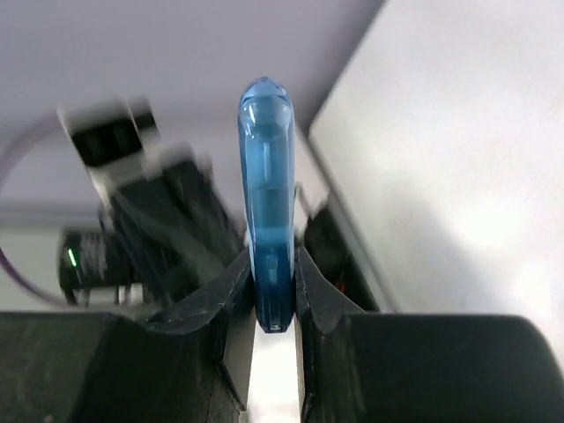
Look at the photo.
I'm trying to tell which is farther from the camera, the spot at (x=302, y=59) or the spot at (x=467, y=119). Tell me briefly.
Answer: The spot at (x=302, y=59).
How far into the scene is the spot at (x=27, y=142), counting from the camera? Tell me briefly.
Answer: The spot at (x=27, y=142) sits about 549 millimetres away.
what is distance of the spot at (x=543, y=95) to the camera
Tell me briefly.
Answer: Roughly 319 millimetres.
